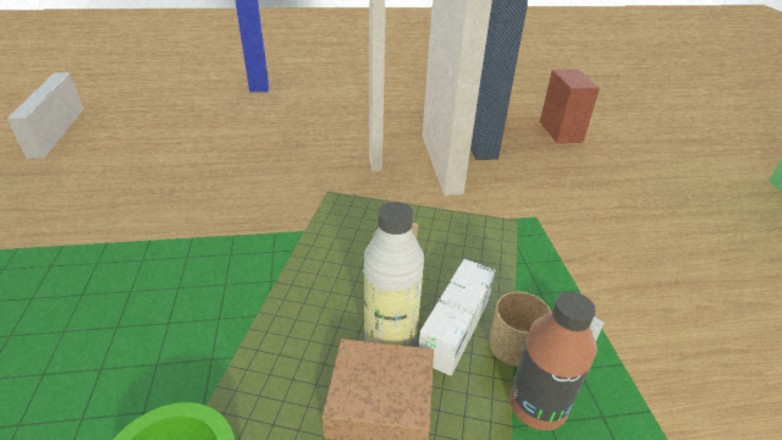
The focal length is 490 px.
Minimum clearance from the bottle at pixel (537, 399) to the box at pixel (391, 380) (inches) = 3.0
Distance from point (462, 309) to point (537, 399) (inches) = 4.3
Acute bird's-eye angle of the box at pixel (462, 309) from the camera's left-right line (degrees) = 62
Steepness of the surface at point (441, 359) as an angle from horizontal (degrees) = 90
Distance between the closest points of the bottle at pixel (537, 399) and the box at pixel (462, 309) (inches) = 2.2
